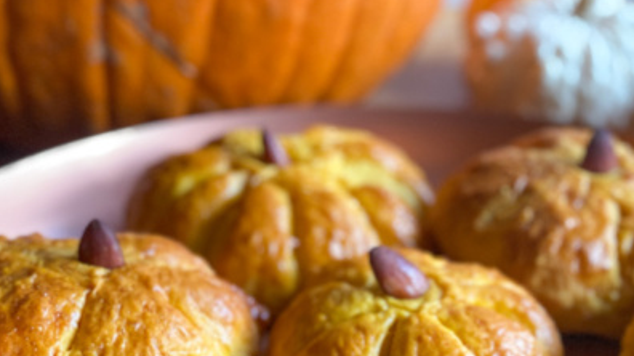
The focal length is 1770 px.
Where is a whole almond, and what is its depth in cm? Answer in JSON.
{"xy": [397, 273], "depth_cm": 53.1}
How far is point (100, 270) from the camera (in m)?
0.536
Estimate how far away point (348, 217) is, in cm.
60.8
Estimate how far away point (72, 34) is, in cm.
70.7
